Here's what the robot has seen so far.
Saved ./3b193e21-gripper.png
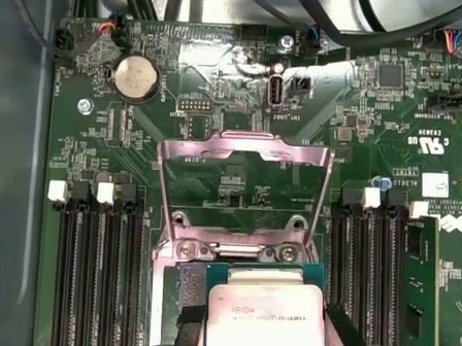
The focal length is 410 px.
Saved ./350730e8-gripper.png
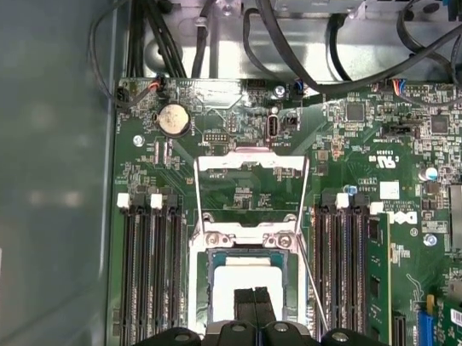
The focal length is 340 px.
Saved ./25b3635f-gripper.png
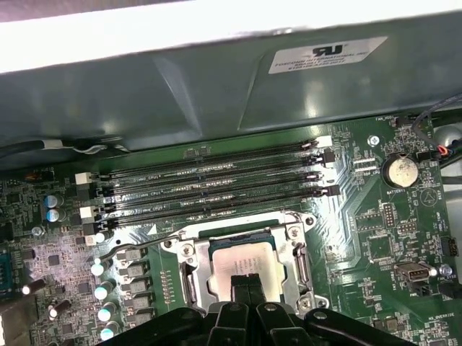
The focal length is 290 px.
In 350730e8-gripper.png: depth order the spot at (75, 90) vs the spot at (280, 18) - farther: the spot at (280, 18)
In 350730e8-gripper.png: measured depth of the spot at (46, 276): 0.152 m
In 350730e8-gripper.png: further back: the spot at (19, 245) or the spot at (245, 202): the spot at (245, 202)
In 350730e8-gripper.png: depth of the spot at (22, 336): 0.135 m
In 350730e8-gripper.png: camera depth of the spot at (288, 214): 0.223 m
